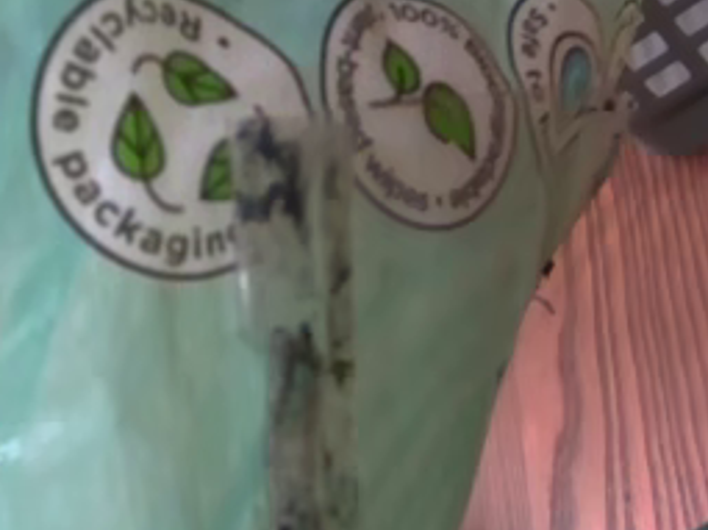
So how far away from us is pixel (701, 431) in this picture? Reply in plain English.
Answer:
Somewhere near 39.3 cm.
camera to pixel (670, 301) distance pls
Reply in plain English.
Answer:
It's 46.3 cm away.
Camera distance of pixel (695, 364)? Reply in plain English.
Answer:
Somewhere near 42.1 cm.
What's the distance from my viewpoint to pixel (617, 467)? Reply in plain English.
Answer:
It's 41.0 cm away.
